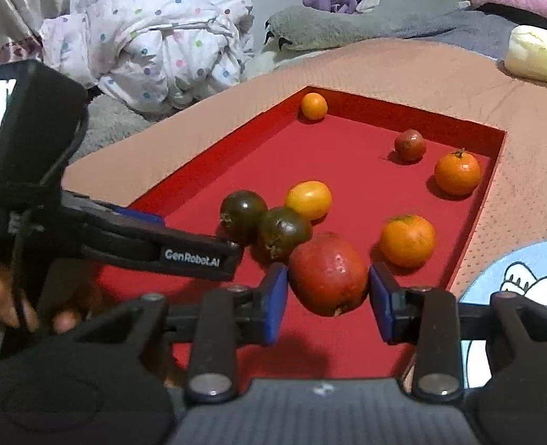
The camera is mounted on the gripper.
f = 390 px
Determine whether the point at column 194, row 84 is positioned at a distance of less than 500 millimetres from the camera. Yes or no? no
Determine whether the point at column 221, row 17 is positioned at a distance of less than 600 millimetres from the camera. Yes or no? no
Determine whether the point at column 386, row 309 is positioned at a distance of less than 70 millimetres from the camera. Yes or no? no
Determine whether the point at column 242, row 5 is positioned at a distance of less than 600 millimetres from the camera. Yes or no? no
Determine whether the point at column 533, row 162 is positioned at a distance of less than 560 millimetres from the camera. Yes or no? yes
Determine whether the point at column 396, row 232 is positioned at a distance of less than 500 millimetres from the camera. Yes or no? yes
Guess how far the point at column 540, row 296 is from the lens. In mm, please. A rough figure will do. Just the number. 223
